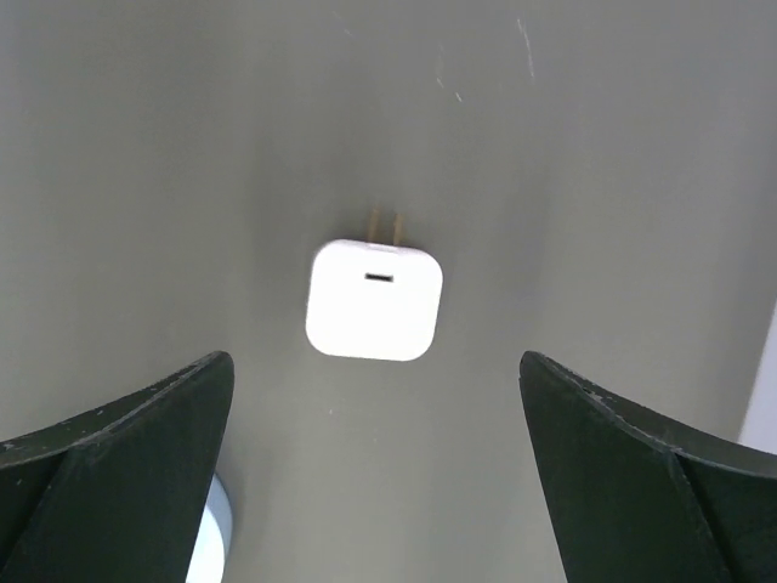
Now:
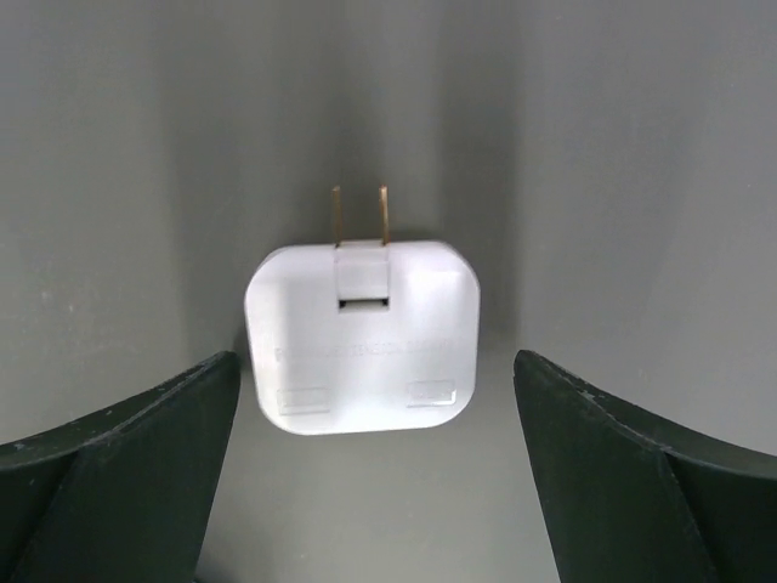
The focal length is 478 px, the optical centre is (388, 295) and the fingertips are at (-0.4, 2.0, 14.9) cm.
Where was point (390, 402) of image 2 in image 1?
[384, 341]
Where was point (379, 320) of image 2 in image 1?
[386, 289]
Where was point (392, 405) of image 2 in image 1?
[385, 343]
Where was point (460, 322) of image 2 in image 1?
[431, 298]
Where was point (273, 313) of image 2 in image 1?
[327, 277]
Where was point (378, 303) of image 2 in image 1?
[386, 279]
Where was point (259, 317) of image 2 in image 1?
[318, 277]
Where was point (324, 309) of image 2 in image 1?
[357, 278]
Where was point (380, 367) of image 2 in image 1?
[382, 319]
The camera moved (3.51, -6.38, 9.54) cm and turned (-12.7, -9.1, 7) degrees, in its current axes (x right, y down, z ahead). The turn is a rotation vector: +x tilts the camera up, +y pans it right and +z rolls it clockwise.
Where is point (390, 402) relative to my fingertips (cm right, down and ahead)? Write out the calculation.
In image 1: (384, 341)
Lens distortion: small
Corrected for the turn = (384, 341) rotated by (12.7, 9.1, -7) degrees = (460, 230)
Parallax in y = 230 - 402 = -172 px
Pixels from centre = 230 - 295 = -65 px
Depth = (focal length × move down - pixels from centre × move ahead) / parallax = (478 × (-6.38) - (-65) × 9.54) / (-172) = (-3049.64 - (-620.1)) / (-172) = -2429.54 / (-172) = 14.1 cm
Right of the camera = (x - centre x) × depth / focal length = (390 - 388) × 14.1 / 478 = 0.1 cm
Down from the camera = (y - centre y) × depth / focal length = (402 - 295) × 14.1 / 478 = 3.2 cm
From the fingertips = (right, down, depth) - fingertips = (0.1, 3.2, 14.1) - (-0.4, 2.0, 14.9) = (0.5, 1.2, -0.8) cm
Would the fingertips close on that exact spot? yes
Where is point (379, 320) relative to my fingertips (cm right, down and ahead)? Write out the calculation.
In image 1: (386, 289)
Lens distortion: small
Corrected for the turn = (386, 289) rotated by (12.7, 9.1, -7) degrees = (456, 176)
Parallax in y = 176 - 320 = -144 px
Pixels from centre = 176 - 295 = -119 px
Depth = (focal length × move down - pixels from centre × move ahead) / parallax = (478 × (-6.38) - (-119) × 9.54) / (-144) = (-3049.64 - (-1135.26)) / (-144) = -1914.38 / (-144) = 13.3 cm
Right of the camera = (x - centre x) × depth / focal length = (379 - 388) × 13.3 / 478 = -0.3 cm
Down from the camera = (y - centre y) × depth / focal length = (320 - 295) × 13.3 / 478 = 0.7 cm
From the fingertips = (right, down, depth) - fingertips = (-0.3, 0.7, 13.3) - (-0.4, 2.0, 14.9) = (0.1, -1.3, -1.6) cm
Would the fingertips close on that exact spot? no
